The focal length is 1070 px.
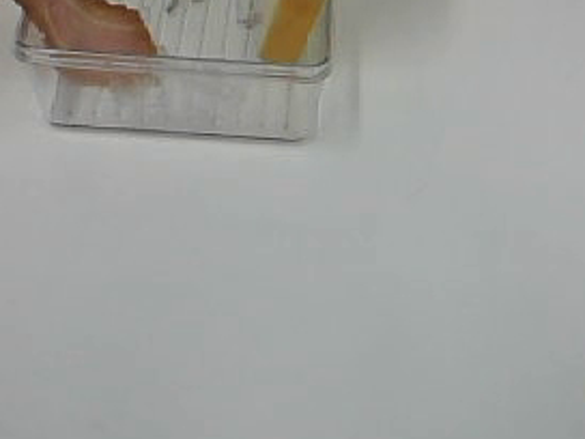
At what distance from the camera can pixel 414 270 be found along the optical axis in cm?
43.3

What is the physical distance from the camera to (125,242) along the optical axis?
0.436 metres

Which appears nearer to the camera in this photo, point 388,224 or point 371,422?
point 371,422

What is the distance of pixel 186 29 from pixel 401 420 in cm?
22.8

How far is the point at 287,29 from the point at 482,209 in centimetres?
11.7

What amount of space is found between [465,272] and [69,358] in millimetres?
158

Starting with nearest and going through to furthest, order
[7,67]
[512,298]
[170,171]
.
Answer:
[512,298]
[170,171]
[7,67]

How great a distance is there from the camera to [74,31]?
1.481ft

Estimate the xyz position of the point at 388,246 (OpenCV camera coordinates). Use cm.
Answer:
(3.9, 1.1, 43.9)

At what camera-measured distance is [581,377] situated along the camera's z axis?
404 millimetres

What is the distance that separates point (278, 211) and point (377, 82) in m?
0.091

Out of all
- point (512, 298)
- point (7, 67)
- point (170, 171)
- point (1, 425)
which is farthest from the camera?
point (7, 67)

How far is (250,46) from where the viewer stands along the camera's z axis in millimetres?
512

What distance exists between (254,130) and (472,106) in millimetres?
101

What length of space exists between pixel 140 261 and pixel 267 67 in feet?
0.311

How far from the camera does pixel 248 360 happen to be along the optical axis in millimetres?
403

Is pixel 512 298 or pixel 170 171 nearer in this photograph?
pixel 512 298

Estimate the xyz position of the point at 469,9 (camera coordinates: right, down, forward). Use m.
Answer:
(0.088, -0.104, 0.534)

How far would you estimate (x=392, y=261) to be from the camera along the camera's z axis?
0.434m

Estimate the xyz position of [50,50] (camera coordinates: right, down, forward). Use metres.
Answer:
(-0.101, -0.070, 0.444)

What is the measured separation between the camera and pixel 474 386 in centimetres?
40.0

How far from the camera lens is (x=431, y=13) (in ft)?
1.741
